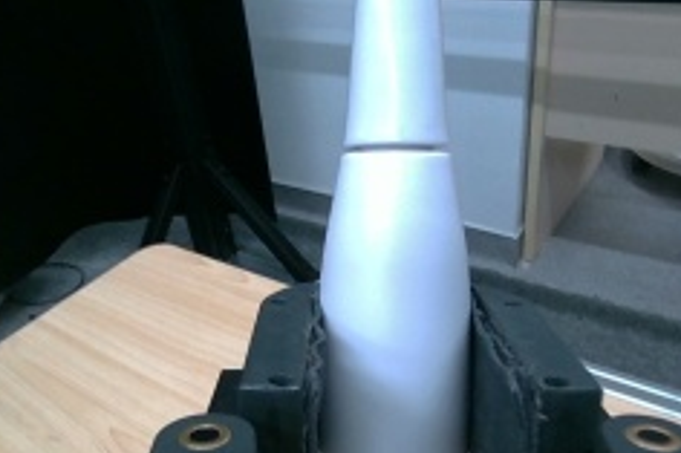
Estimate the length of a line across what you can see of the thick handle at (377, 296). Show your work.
Physical size ≈ 2.2 cm
Opposite edges: (321, 296), (468, 298)
Size in pixels = √((468 - 321)² + (298 - 296)²) = 147 px
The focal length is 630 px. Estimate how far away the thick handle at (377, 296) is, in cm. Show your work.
Distance from the camera = focal length × physical size / size in pixels = 630 × 2.2 / 147 = 9.4 cm
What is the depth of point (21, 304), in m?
1.511
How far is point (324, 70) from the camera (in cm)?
149.1
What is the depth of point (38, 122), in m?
1.297
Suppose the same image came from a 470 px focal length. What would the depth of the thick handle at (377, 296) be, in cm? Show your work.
Distance from the camera = focal length × physical size / size in pixels = 470 × 2.2 / 147 = 7.0 cm
